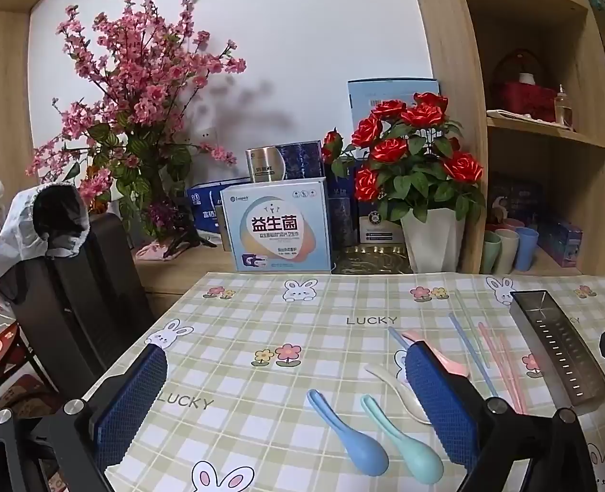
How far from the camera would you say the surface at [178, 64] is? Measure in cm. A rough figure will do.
66 centimetres.
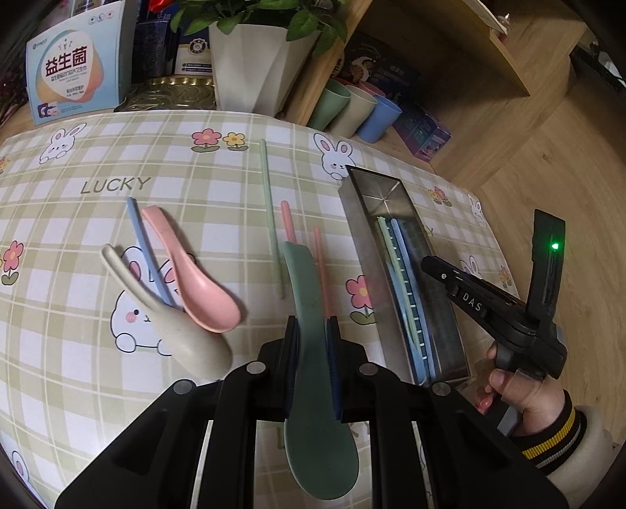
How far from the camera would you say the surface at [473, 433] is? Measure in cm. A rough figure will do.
4 centimetres.
